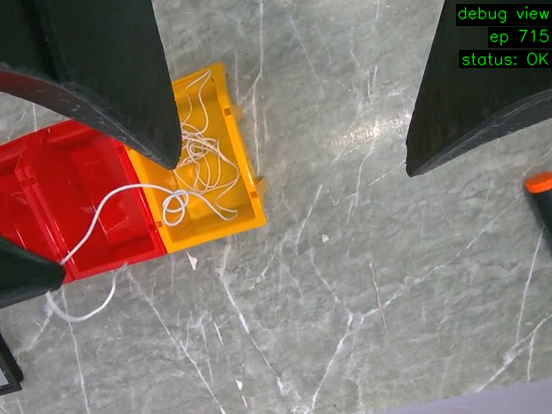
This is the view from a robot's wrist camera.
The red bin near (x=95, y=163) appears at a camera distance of 504 mm.
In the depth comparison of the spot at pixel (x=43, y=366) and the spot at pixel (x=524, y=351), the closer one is the spot at pixel (x=524, y=351).
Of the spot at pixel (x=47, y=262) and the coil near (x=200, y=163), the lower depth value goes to the spot at pixel (x=47, y=262).
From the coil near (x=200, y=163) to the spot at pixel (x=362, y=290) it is 262 mm.
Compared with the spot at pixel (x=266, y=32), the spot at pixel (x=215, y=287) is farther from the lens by 81 mm.
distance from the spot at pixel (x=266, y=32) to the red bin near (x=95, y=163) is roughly 268 mm
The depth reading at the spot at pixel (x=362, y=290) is 512 mm.
